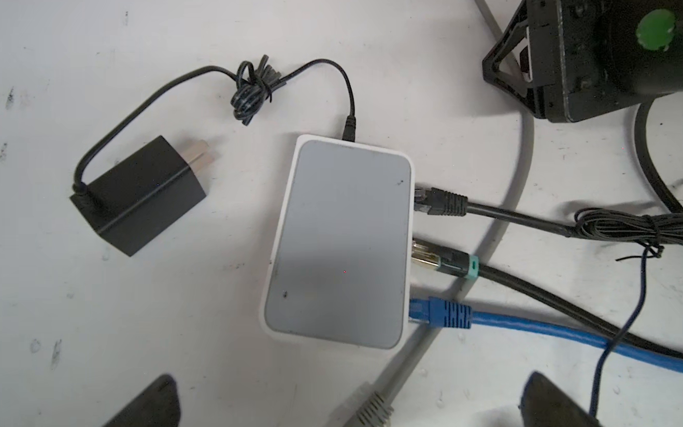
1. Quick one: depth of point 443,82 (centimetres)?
25.4 centimetres
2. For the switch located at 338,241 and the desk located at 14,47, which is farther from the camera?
the desk
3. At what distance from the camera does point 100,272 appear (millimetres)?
185 millimetres
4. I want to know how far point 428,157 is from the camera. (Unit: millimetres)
228 millimetres
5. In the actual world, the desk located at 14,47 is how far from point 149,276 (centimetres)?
18.6 centimetres
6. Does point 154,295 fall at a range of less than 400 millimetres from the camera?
yes
